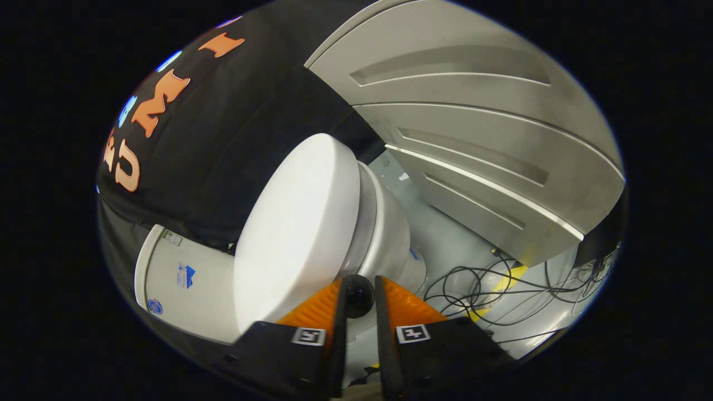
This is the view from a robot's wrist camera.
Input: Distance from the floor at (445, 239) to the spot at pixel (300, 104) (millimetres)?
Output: Roughly 857 millimetres in a straight line.
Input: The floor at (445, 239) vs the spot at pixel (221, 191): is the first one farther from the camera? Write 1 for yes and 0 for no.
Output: 0
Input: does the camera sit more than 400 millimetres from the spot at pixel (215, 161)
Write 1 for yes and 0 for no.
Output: 1
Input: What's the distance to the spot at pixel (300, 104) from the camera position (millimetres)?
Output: Depth: 682 millimetres.
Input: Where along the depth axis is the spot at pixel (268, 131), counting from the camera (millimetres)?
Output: Around 706 millimetres.
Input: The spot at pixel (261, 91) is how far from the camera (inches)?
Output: Estimated at 21.4 inches.
